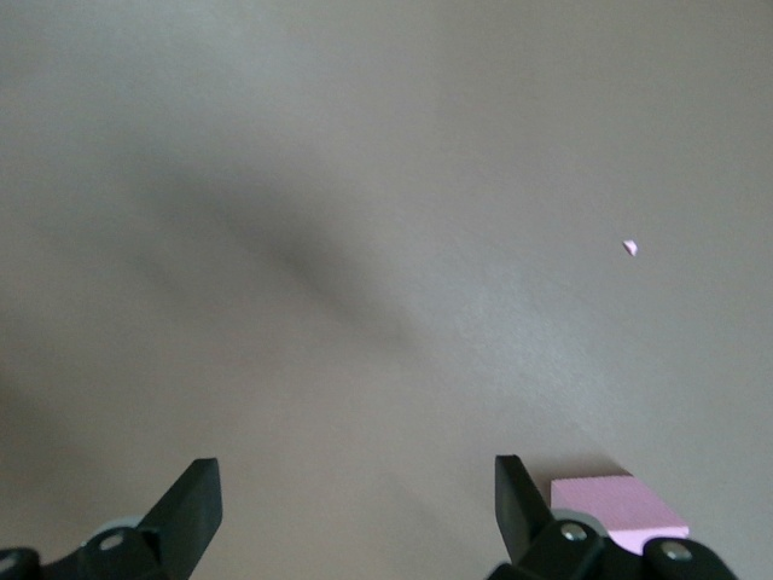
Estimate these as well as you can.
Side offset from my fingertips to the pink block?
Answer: Lining my fingers up with the pink block takes a sideways move of 16.1 cm to the right.
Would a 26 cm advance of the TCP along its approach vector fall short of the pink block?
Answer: No.
